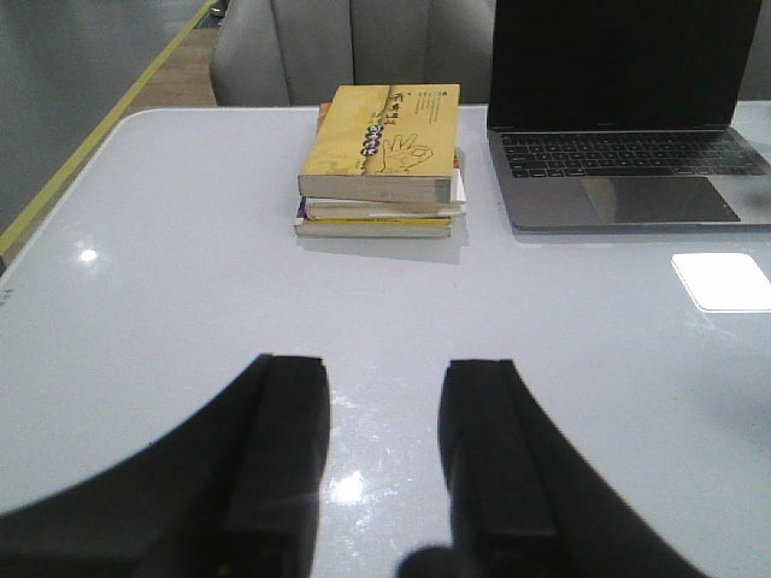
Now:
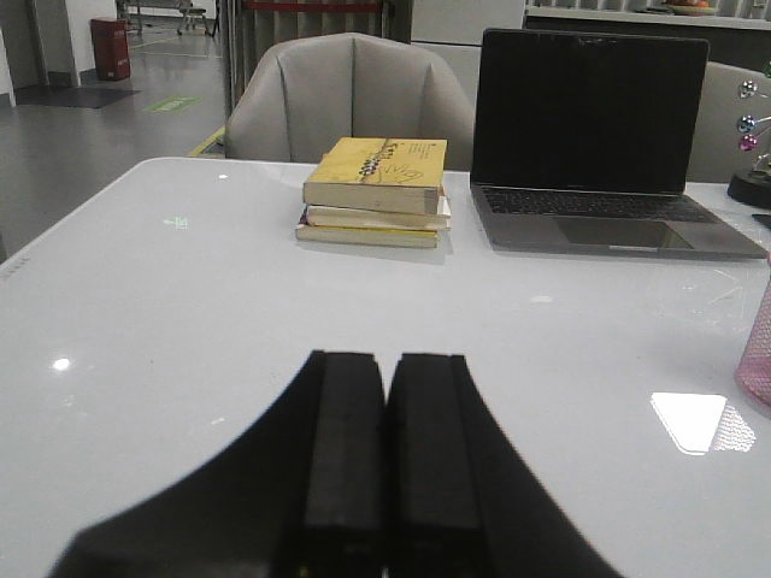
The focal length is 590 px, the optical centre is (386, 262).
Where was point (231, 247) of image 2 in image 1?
[227, 253]
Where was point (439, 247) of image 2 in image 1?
[453, 236]
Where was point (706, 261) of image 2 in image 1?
[753, 236]
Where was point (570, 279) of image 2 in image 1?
[599, 277]
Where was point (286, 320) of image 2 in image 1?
hidden
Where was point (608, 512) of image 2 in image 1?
out of view
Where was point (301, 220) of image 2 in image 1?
[300, 212]
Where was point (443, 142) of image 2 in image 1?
[456, 88]
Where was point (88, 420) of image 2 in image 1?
hidden
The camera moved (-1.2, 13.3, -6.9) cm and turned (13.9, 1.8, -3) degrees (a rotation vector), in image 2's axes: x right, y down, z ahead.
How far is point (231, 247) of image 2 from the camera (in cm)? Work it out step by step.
In image 1: (227, 253)
Lens distortion: small
Without the rotation = (227, 253) rotated by (-13.9, -1.8, 3) degrees = (200, 390)
Parallax in y = 390 - 247 = 143 px
Pixels from centre = 390 - 262 = 128 px
Depth = (focal length · move down - pixels from centre · move ahead) / parallax = (590 · 13.3 - 128 · (-6.9)) / 143 = (7847 - (-883.2)) / 143 = 8730.2 / 143 = 61.1 cm
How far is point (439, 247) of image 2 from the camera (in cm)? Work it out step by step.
In image 1: (453, 236)
Lens distortion: small
Without the rotation = (453, 236) rotated by (-13.9, -1.8, 3) degrees = (433, 384)
Parallax in y = 384 - 247 = 137 px
Pixels from centre = 384 - 262 = 122 px
Depth = (focal length · move down - pixels from centre · move ahead) / parallax = (590 · 13.3 - 122 · (-6.9)) / 137 = (7847 - (-841.8)) / 137 = 8688.8 / 137 = 63.4 cm
